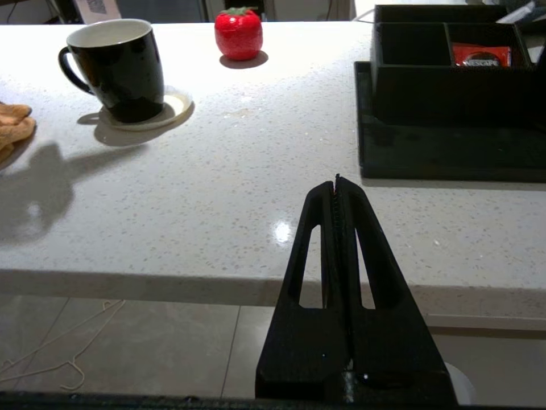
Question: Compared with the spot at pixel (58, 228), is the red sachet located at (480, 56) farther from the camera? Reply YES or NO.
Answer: YES.

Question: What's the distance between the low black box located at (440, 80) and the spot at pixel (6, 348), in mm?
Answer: 1388 mm.

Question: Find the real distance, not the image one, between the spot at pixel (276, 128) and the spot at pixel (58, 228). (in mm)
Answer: 233 mm.

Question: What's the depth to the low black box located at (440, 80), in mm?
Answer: 359 mm.

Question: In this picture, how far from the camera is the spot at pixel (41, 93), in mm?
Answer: 538 mm.

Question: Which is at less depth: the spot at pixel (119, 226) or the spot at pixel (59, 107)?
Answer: The spot at pixel (119, 226).

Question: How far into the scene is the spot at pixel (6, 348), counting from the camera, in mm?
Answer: 1164 mm.

